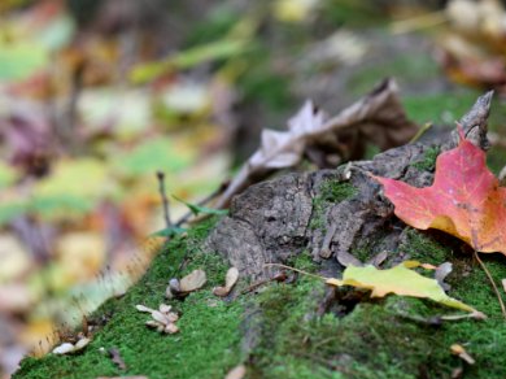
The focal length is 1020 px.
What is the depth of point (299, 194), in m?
0.53
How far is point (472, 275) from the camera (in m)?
0.50
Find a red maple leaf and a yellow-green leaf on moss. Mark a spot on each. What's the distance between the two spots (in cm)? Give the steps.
Red maple leaf: at (466, 204), depth ≈ 51.1 cm
Yellow-green leaf on moss: at (397, 284), depth ≈ 46.6 cm
Difference across the image ≈ 5.4 cm
Depth difference = 51.1 - 46.6 = 4.5 cm
Distance = sqrt(difference across the image^2 + depth difference^2) = sqrt(5.4^2 + 4.5^2) = 7.0 cm
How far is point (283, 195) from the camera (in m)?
0.53
